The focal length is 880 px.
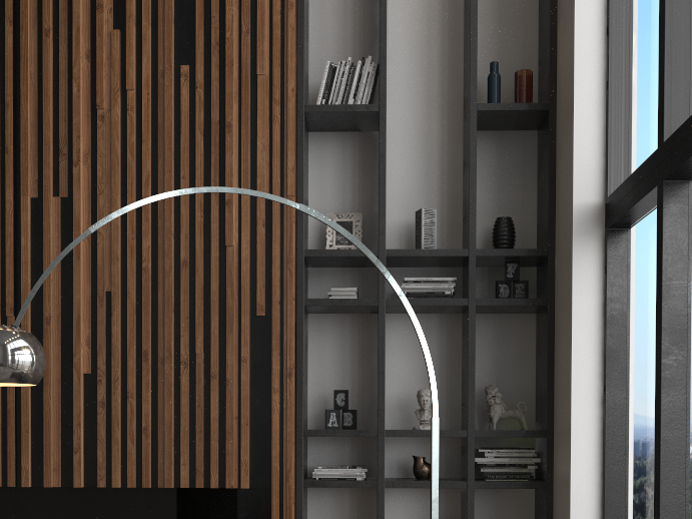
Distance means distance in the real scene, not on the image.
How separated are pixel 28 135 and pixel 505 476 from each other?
10.8 feet

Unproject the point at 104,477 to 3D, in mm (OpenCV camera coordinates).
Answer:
(-1344, 1190, 4730)

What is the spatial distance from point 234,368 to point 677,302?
233 centimetres

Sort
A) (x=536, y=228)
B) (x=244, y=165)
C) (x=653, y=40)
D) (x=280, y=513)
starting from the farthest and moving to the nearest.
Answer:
(x=536, y=228), (x=244, y=165), (x=280, y=513), (x=653, y=40)

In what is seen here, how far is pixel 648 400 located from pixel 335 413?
1.80 meters

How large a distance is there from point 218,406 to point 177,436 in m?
0.29

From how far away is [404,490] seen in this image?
5.15 metres

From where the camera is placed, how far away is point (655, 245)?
13.6 feet

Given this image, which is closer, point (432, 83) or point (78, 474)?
point (78, 474)

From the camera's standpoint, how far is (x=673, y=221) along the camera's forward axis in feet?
12.3

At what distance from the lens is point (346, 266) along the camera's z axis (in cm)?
537

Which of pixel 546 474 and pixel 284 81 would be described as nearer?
pixel 546 474

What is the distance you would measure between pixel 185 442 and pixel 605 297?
237 cm

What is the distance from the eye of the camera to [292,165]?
5018 mm

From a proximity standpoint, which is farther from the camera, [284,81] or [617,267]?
[284,81]

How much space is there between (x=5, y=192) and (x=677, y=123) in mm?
3496

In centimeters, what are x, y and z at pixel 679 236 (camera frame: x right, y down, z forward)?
(138, -9, 373)

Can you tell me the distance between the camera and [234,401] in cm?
479

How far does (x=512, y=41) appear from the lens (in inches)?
223

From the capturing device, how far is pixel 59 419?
4.80m

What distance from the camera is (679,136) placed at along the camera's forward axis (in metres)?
3.61

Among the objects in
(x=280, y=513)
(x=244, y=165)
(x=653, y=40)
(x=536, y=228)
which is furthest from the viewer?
(x=536, y=228)

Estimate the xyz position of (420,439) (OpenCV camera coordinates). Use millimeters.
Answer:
(450, 1072, 5212)
